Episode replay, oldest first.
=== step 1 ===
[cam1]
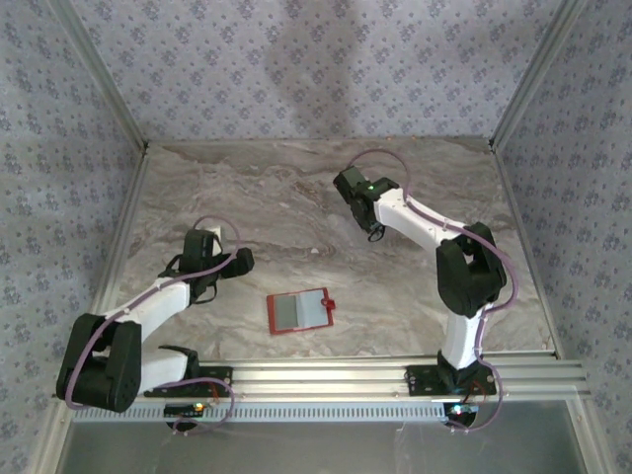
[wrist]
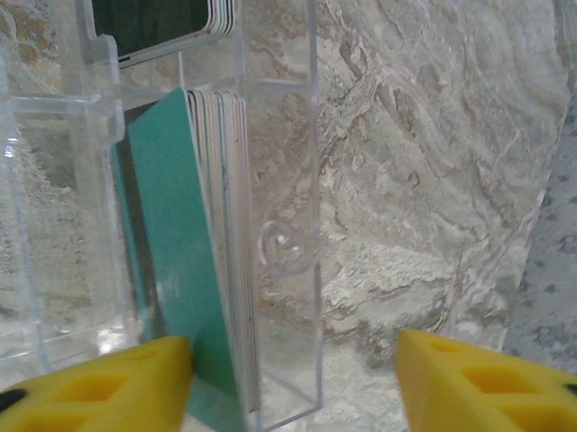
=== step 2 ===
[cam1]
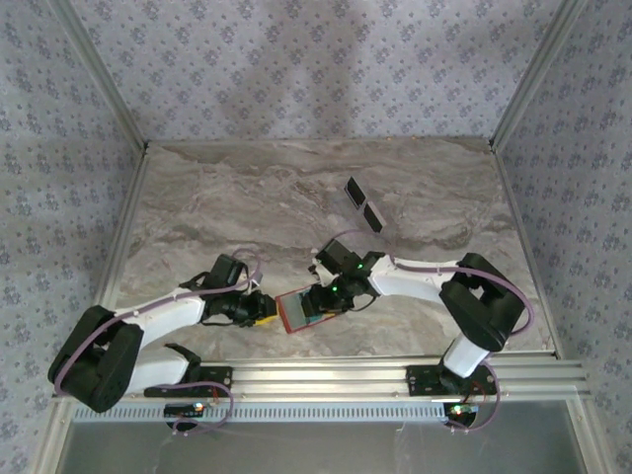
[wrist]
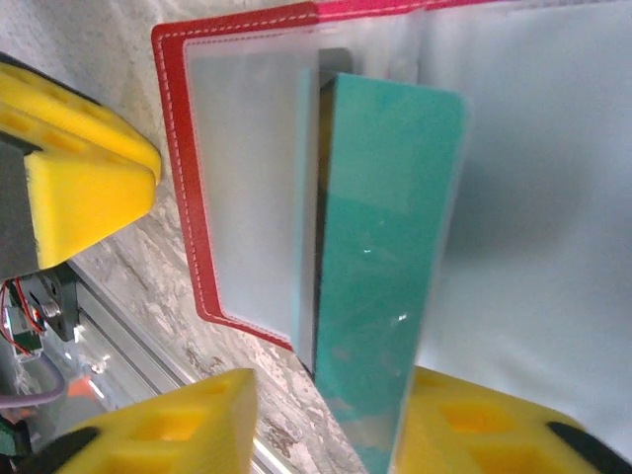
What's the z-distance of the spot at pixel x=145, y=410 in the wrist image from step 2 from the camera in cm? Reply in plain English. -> The distance between the lens and the spot at pixel x=145, y=410 in the wrist image from step 2 is 7.0cm.
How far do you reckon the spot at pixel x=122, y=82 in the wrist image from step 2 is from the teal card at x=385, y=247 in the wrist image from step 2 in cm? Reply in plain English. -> The real-world distance between the spot at pixel x=122, y=82 in the wrist image from step 2 and the teal card at x=385, y=247 in the wrist image from step 2 is approximately 13.6cm.
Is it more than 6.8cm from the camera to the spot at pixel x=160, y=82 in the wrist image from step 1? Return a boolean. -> True
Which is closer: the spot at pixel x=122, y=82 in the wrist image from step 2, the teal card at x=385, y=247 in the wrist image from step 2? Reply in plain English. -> Weighing the spot at pixel x=122, y=82 in the wrist image from step 2 against the teal card at x=385, y=247 in the wrist image from step 2 for camera distance, the nearer is the teal card at x=385, y=247 in the wrist image from step 2.
